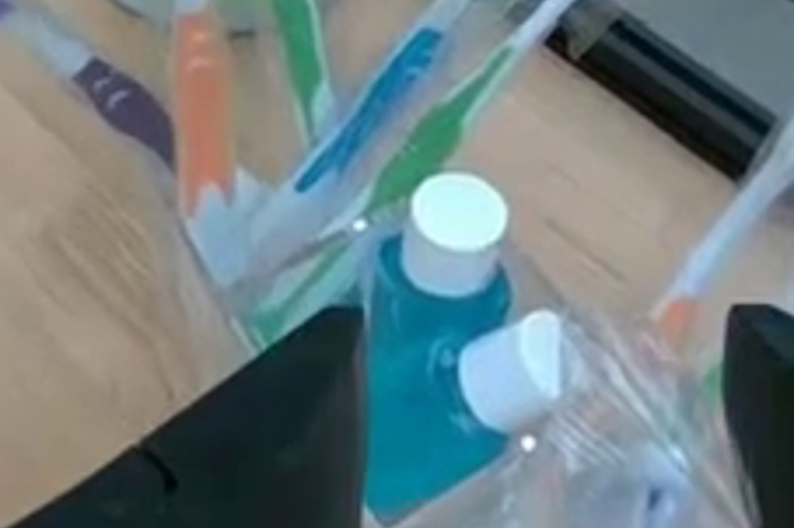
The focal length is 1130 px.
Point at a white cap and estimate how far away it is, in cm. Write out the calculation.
Location: (456, 208)
Opposite edges: (440, 296), (467, 177)
Size in the image = √((467 − 440)² + (296 − 177)²) = 122 px
Actual size ≈ 2.8 cm
Distance from the camera = focal length × actual size ÷ size in the image = 1130 × 2.8 ÷ 122 = 25.9 cm
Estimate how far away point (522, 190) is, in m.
0.386
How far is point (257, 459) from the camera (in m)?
0.072
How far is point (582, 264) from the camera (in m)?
0.371
